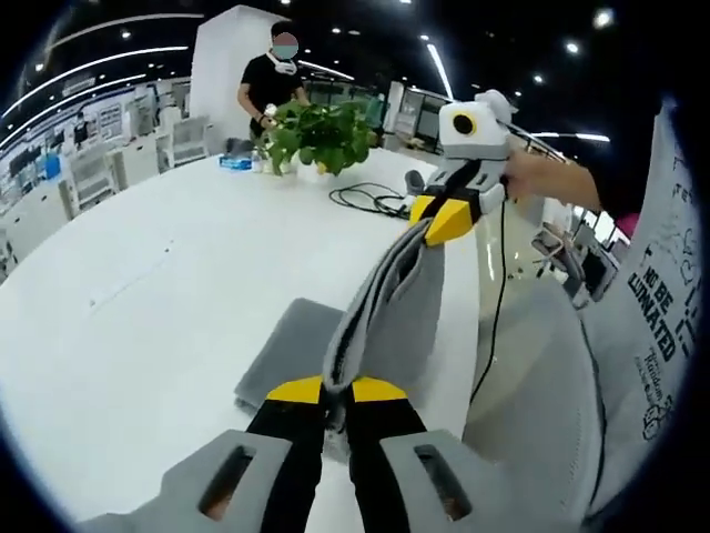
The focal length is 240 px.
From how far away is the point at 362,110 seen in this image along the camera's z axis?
63.8cm

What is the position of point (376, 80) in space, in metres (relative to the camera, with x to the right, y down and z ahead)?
(0.242, -1.527, 1.430)

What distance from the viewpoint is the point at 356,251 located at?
0.488 metres

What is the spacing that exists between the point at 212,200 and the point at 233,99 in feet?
8.358

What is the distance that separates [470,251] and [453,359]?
1.283ft

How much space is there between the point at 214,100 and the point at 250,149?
8.349ft

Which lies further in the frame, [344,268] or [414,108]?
[414,108]

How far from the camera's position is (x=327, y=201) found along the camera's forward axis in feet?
2.158

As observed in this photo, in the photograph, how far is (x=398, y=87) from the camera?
4472 millimetres

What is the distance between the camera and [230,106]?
2.063m

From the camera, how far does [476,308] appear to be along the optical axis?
41.9cm

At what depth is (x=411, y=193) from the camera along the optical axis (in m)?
0.790

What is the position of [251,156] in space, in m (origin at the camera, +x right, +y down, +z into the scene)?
(-0.353, -0.421, 0.747)

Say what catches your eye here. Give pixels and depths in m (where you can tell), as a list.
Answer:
- potted plant (322, 131): 0.598 m
- black cable (372, 200)
- grey towel (383, 322): 0.145 m

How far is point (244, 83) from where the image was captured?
3.510 ft

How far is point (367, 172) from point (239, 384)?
0.961 meters

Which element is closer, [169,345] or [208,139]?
[169,345]

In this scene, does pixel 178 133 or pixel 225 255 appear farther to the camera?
pixel 178 133
